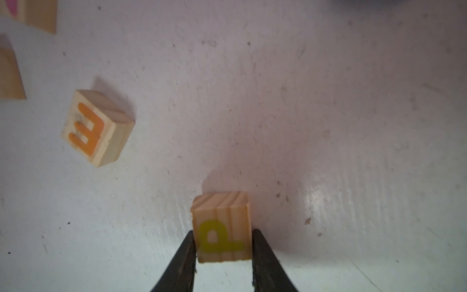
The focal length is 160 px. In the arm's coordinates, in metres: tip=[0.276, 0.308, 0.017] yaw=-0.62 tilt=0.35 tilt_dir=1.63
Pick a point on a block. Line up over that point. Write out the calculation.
Block: at (219, 211)
Where the gripper would land: (227, 239)
Error right in the picture: about -0.001 m
Error up in the picture: about 0.022 m
Picture right, in the arm's axes = (cos(yaw), sin(yaw)) = (cos(-0.62), sin(-0.62)) = (0.814, -0.581)
Picture up, in the arm's axes = (-sin(yaw), cos(yaw)) = (0.581, 0.814)
Move = error right * picture right + error up * picture up = -0.001 * (0.814, -0.581) + 0.022 * (0.581, 0.814) = (0.012, 0.018) m
Goal = tip + move = (0.276, 0.308) + (0.012, 0.018) = (0.288, 0.326) m
Length of the move = sqrt(0.012^2 + 0.018^2) = 0.022 m
Lined up before the move (within 0.02 m)? 0.022 >= 0.02, so no
